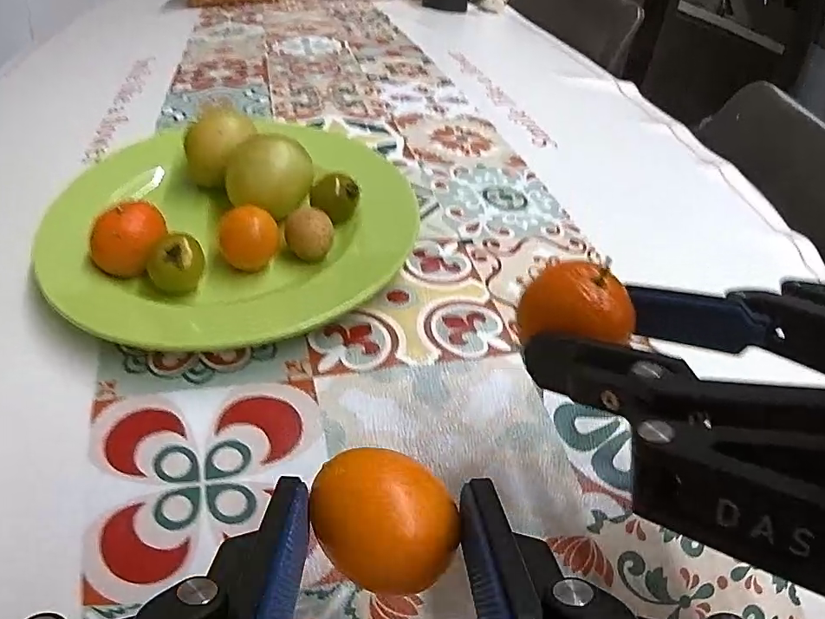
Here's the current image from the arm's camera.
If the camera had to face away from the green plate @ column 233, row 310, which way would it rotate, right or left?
right
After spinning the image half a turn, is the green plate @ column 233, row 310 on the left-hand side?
no
